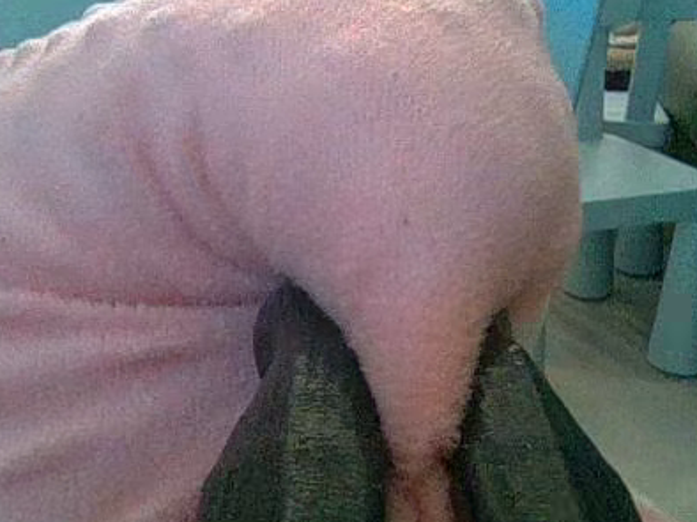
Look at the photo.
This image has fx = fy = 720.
- closer one (the surface at x=260, y=165, the surface at x=690, y=229): The surface at x=260, y=165
- distance from camera to the surface at x=565, y=478: 2.5 inches
- camera depth of the surface at x=82, y=149: 4.5 inches
- camera range to the surface at x=184, y=464: 3.9 inches
- line length the surface at x=184, y=464 to the surface at x=32, y=68: 3.3 inches
